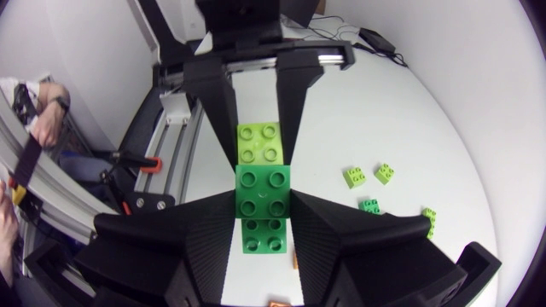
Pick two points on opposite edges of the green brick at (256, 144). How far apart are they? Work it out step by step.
Real size ≈ 3.0 cm
Edge pixels: (237, 145), (280, 143)
Size in pixels = √((280 - 237)² + (145 - 143)²) = 43 px
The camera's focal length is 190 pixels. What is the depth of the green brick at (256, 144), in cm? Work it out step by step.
Depth = focal length · real size / size in pixels = 190 · 3.0 / 43 = 13.3 cm
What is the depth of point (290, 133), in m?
0.131
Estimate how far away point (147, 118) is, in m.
1.393
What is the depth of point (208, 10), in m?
0.092
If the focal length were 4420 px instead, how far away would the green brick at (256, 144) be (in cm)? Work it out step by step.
Depth = focal length · real size / size in pixels = 4420 · 3.0 / 43 = 308.4 cm
